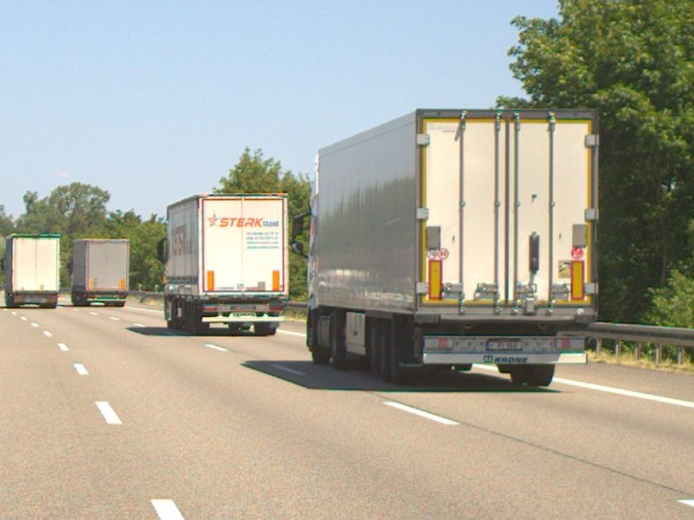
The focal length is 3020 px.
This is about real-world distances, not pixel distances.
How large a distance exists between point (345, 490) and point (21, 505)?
109 inches

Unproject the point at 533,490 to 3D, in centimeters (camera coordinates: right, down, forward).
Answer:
(136, 166, 2203)

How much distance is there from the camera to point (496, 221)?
42.0 m

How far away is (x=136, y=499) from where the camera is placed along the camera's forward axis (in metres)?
20.7

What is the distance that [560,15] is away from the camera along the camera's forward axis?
248ft

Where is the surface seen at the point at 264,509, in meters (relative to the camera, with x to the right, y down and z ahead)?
(-0.54, 1.64, 19.87)

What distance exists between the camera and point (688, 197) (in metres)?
70.4

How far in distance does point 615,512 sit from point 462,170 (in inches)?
866

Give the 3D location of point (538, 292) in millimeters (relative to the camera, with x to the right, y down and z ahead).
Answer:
(2634, 438, 41839)

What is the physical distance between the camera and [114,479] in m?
22.7

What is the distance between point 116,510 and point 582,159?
23.0m

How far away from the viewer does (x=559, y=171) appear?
42020 millimetres

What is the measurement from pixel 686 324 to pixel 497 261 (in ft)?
53.1

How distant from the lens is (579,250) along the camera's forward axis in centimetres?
4196

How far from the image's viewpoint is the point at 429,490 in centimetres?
2202

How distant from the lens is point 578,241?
4201 centimetres
